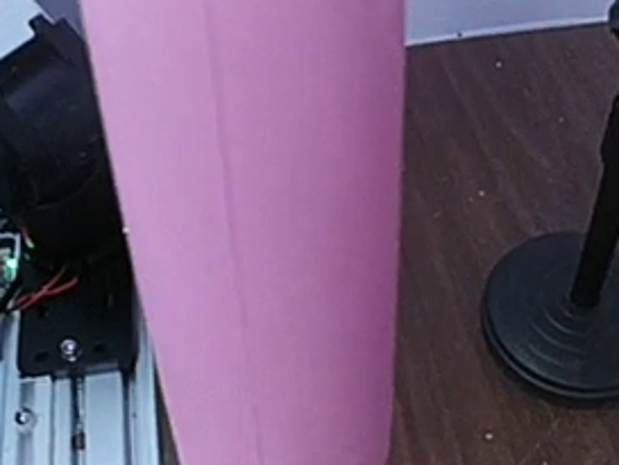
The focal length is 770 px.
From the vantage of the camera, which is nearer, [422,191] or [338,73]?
[338,73]

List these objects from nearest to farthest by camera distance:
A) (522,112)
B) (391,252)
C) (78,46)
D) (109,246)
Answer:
(391,252) → (78,46) → (109,246) → (522,112)

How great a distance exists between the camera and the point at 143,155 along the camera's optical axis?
7.5 cm

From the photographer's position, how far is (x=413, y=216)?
0.479 metres

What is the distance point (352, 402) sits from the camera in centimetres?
9.6

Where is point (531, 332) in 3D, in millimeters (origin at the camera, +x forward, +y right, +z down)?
(396, 118, 53)

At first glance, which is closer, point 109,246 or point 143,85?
point 143,85

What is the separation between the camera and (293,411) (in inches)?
3.64

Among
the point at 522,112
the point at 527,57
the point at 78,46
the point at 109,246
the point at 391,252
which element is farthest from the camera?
the point at 527,57

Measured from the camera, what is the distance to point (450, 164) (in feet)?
1.667

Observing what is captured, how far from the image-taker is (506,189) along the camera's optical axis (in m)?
0.489

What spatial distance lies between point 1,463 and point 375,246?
1.188 feet

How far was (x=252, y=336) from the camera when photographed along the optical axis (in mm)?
85

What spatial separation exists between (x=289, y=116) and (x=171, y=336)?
0.035m

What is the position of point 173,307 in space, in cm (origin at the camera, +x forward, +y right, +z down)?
(8.7, -1.6, 0.9)

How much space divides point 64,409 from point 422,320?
205 millimetres

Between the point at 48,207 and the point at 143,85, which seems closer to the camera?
the point at 143,85

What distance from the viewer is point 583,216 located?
0.468 m

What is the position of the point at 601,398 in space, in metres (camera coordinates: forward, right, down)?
(0.373, 0.151, 0.086)

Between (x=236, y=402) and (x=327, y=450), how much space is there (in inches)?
0.60

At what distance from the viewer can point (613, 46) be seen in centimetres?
58.4
